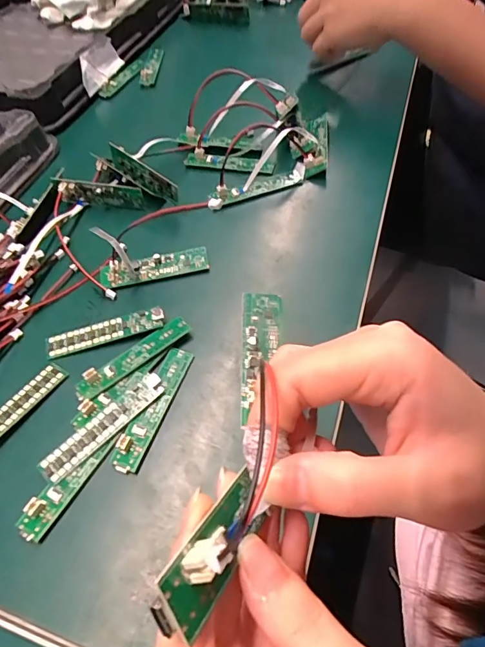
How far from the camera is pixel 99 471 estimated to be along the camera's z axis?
0.832 ft

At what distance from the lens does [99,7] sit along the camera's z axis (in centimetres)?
54.5

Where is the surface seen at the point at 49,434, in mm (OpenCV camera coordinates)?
(-120, 69, 267)

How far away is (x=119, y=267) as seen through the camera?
1.079 ft

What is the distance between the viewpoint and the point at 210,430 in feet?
0.874

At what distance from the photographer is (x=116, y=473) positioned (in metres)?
0.253

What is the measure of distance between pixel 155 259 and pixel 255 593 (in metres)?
0.259

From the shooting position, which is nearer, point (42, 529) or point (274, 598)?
point (274, 598)

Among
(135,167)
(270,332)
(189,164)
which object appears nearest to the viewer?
(270,332)

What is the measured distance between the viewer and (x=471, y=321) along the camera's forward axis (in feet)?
3.529

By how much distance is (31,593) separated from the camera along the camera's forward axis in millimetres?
222

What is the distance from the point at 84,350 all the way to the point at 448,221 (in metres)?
0.461

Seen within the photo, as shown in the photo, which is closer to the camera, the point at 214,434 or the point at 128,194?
the point at 214,434

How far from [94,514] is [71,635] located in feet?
0.181

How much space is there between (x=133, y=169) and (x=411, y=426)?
0.320m

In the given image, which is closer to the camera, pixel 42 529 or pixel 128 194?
pixel 42 529

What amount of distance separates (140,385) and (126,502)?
69 millimetres

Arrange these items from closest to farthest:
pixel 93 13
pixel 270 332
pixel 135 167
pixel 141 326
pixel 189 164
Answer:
pixel 270 332
pixel 141 326
pixel 135 167
pixel 189 164
pixel 93 13

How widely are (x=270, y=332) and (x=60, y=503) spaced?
15.3 cm

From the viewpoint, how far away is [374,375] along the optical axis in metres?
0.133

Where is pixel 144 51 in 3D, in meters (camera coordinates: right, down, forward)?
(-0.121, -0.337, 0.534)

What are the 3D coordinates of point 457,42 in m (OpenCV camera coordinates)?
(0.211, -0.275, 0.424)

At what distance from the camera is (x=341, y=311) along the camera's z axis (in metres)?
0.319
